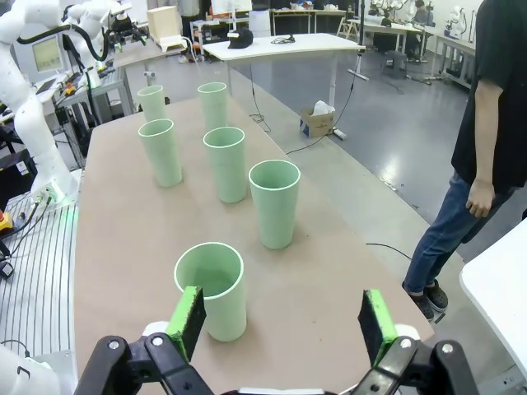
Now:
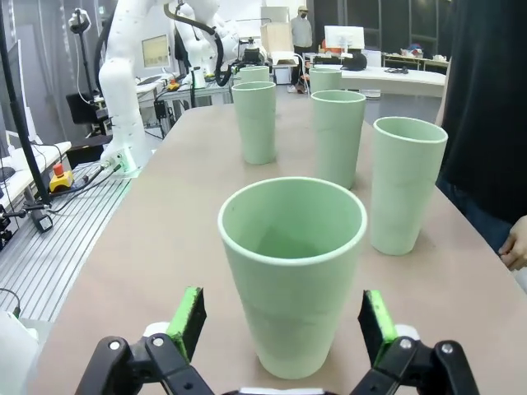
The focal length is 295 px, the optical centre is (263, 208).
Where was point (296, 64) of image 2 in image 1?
[185, 48]
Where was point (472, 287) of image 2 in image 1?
[335, 261]
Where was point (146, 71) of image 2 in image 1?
[40, 75]
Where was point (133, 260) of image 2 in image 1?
[108, 291]
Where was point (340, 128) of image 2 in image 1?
[228, 163]
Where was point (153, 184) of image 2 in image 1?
[95, 222]
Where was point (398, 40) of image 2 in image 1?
out of view
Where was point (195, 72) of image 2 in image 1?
[89, 72]
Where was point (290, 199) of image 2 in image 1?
[204, 253]
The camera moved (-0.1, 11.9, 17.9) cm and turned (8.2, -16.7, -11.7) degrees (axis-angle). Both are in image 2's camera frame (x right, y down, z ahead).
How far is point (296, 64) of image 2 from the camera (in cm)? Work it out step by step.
Match in image 1: (185, 48)
Lens distortion: too large to triangulate
Estimated depth ≈ 218.5 cm
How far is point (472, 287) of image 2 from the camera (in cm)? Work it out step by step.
Match in image 1: (335, 261)
Lens distortion: too large to triangulate
Estimated depth ≈ 29.5 cm
